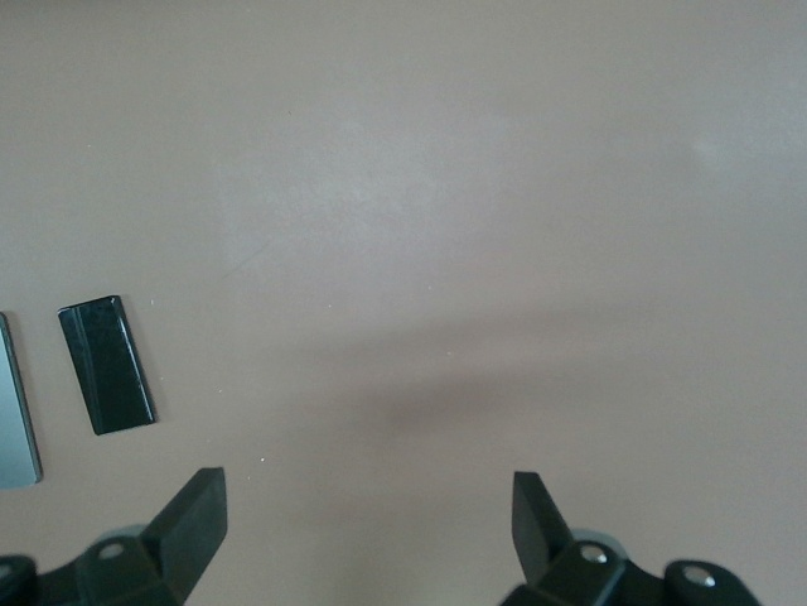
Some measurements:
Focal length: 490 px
Question: To grasp the phone at [107, 365], what opening width is needed (inches)? Digits only.
Answer: 3.0

Question: How long do you think the phone at [107, 365] is (inches)? Digits only.
Answer: 6.2

Question: Estimate how far from the lens the phone at [107, 365] is. Use inches. Digits only.
Answer: 22.5

